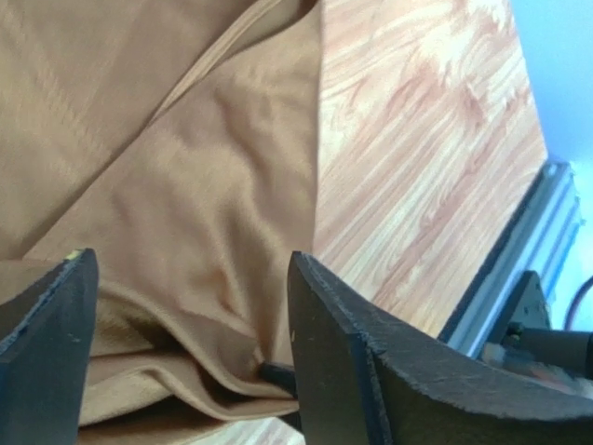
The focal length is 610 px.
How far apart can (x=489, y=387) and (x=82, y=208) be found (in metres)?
0.176

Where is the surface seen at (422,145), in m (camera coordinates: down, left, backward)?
(-0.055, -0.087, -0.448)

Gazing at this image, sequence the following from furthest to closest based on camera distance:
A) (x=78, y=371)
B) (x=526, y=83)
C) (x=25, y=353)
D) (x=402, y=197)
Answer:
(x=526, y=83) → (x=402, y=197) → (x=78, y=371) → (x=25, y=353)

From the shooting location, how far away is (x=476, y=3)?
1.823ft

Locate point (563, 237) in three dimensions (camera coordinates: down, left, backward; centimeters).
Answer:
(1.4, -27.4, -68.6)

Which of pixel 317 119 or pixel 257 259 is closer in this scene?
pixel 257 259

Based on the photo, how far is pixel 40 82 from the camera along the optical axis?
0.674 ft

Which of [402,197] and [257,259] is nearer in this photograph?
[257,259]

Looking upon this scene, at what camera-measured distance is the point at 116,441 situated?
217 mm

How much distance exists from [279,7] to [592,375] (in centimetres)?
34.3

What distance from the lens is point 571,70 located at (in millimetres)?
660

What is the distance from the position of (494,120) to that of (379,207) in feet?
0.746

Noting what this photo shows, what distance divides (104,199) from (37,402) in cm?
14.4

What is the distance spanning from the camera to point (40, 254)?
0.202 m

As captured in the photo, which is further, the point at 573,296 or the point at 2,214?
the point at 573,296

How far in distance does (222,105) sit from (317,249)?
0.101m

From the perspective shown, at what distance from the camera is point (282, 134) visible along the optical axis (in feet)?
1.022

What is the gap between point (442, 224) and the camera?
0.468 metres

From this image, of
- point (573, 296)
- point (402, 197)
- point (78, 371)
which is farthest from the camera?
point (573, 296)

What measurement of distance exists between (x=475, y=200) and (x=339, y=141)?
198mm

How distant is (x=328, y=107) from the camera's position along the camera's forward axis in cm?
35.5

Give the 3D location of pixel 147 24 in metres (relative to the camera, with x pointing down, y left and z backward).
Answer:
(-0.085, 0.064, -0.248)

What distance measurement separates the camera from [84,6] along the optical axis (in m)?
0.222
